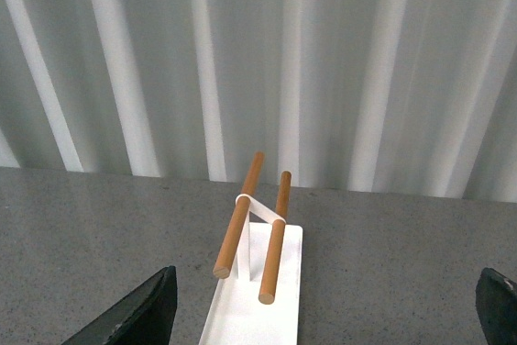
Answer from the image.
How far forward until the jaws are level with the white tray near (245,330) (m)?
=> Approximately 0.214 m.
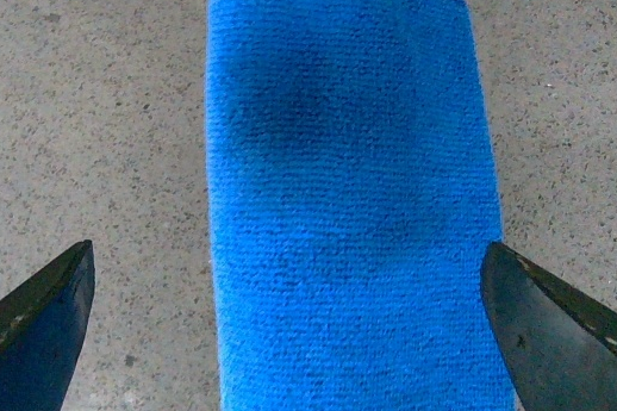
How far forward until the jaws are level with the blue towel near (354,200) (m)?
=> Approximately 0.052 m.
